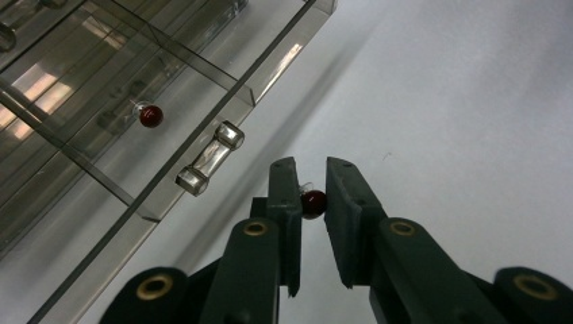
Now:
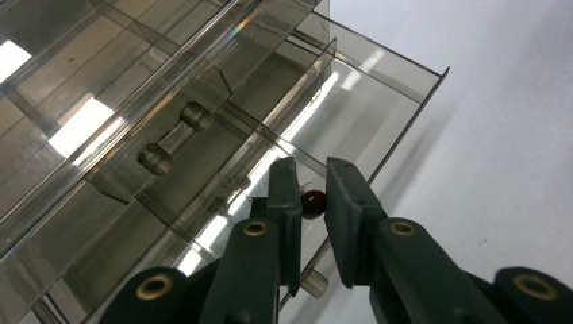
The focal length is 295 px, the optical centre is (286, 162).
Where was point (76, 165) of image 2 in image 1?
out of view
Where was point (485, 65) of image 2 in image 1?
out of view
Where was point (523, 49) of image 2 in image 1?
out of view
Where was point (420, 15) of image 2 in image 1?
out of view
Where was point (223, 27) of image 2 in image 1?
out of view
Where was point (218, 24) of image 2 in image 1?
out of view
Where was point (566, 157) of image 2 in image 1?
[472, 74]
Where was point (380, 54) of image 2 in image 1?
out of view
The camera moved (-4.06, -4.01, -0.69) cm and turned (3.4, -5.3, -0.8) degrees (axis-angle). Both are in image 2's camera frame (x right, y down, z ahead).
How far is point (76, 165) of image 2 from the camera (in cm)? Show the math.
Match in image 1: out of view, so can't triangulate
Estimated depth ≈ 10.3 cm
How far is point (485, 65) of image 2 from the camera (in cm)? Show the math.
Match in image 1: out of view, so can't triangulate
Estimated depth ≈ 21.8 cm
